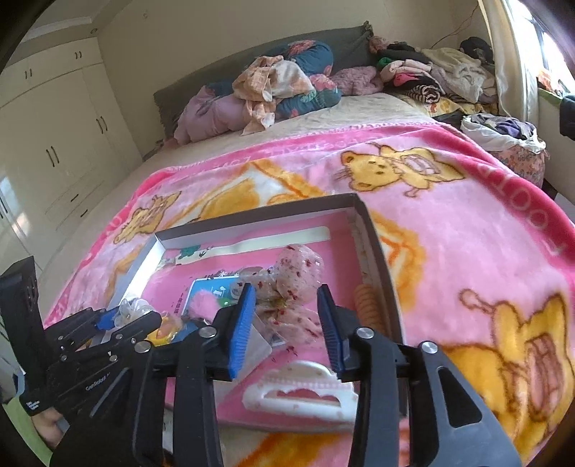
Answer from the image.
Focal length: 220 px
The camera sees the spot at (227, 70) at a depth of 1482mm.
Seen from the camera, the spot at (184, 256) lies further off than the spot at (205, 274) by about 44mm.
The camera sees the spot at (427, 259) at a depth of 183mm.
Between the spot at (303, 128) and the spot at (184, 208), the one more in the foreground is the spot at (184, 208).
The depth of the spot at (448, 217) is 215mm.
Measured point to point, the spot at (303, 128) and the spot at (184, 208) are 522mm apart.
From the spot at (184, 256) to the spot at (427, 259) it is 310mm.
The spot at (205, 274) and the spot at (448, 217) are 307mm apart.
